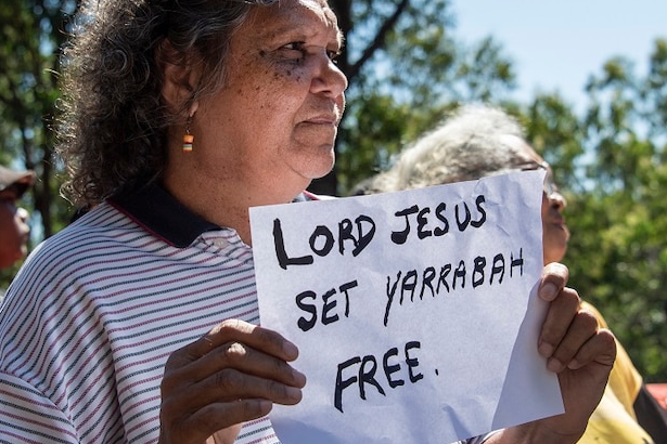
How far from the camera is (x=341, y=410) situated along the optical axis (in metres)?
1.45

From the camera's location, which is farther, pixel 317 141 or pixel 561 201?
pixel 561 201

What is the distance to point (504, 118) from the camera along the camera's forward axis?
10.9 feet

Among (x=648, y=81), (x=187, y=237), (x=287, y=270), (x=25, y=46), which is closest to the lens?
(x=287, y=270)

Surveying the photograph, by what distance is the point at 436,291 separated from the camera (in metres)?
1.55

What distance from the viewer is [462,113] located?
138 inches

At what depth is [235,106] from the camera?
182cm

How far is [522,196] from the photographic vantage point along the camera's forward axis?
164 centimetres

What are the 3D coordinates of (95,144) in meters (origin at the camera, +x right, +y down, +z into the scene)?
(-0.48, -0.16, 1.95)

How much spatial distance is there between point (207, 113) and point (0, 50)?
24.2ft

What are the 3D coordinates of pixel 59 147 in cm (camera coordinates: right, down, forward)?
(-61, -16, 211)

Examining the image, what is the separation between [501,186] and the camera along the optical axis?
1626mm

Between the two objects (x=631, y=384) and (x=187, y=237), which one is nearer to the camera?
(x=187, y=237)

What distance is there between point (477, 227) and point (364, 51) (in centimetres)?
667

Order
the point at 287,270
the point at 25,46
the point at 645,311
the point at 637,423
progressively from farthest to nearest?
1. the point at 645,311
2. the point at 25,46
3. the point at 637,423
4. the point at 287,270

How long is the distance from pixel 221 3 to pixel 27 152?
693cm

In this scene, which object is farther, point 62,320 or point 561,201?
point 561,201

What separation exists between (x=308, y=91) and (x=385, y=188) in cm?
162

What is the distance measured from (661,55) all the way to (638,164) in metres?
16.9

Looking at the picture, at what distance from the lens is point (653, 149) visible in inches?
545

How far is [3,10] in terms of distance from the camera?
7.85 metres

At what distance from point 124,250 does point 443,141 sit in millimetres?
1711

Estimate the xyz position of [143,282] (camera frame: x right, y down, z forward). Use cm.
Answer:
(-33, 10, 165)
